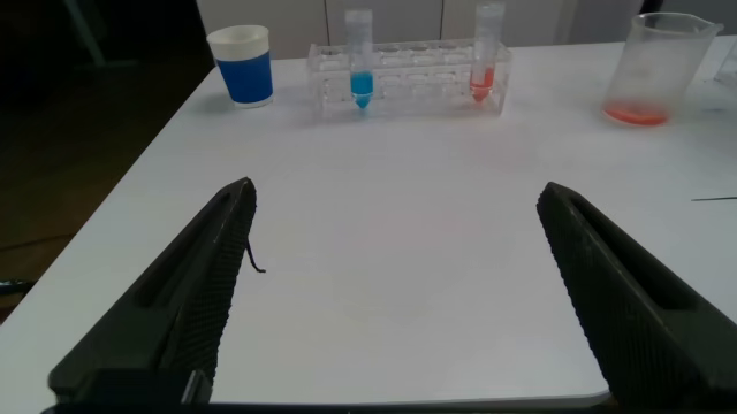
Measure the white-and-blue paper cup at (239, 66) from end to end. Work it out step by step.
Physical size ≈ 10.5 cm
Opposite edges: (237, 27), (243, 107)
Size in the image = √((243 - 237)² + (107 - 27)²) = 80 px
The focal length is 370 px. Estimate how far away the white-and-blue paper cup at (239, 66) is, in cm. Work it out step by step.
Depth = focal length · physical size / size in the image = 370 · 10.5 / 80 = 48.6 cm
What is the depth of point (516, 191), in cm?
35.1
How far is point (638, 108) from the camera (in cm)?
41.8
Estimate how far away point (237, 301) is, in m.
0.271
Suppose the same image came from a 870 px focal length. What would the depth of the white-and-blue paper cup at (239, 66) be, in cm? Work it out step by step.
Depth = focal length · physical size / size in the image = 870 · 10.5 / 80 = 114.2 cm
